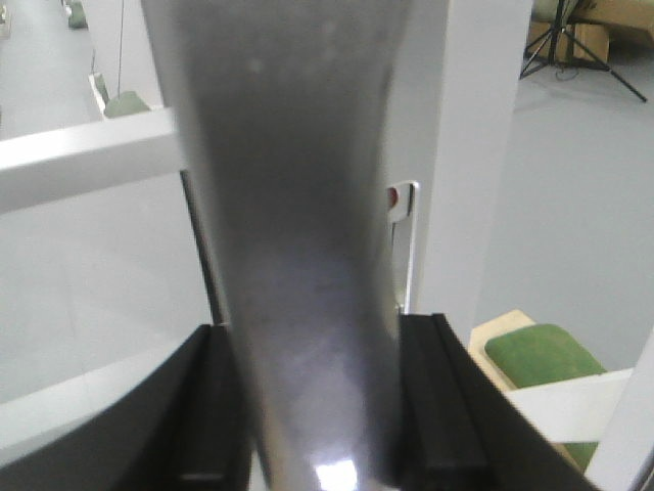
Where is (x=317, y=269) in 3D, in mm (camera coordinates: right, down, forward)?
(0, 7, 73)

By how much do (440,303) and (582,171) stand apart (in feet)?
6.26

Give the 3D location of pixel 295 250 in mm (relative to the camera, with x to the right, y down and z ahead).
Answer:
(-3, 4, 71)

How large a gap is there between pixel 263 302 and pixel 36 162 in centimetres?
17.6

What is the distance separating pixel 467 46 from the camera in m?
0.21

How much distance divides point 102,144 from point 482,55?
0.16 m

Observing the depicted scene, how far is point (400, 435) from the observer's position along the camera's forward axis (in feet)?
0.29

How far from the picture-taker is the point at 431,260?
0.879 feet

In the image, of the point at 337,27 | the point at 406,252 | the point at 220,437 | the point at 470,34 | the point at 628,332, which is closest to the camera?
the point at 337,27

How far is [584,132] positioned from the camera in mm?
2194

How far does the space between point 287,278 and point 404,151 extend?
178mm

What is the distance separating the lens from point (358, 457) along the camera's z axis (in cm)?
9.0

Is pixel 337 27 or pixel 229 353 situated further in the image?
pixel 229 353

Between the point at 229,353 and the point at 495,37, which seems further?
the point at 495,37

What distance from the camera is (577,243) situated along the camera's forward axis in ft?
5.19

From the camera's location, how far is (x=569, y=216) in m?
1.70

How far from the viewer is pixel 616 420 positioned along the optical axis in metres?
0.51

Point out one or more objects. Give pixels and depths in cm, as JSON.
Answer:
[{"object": "grey handle", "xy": [307, 255], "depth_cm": 7.2}]
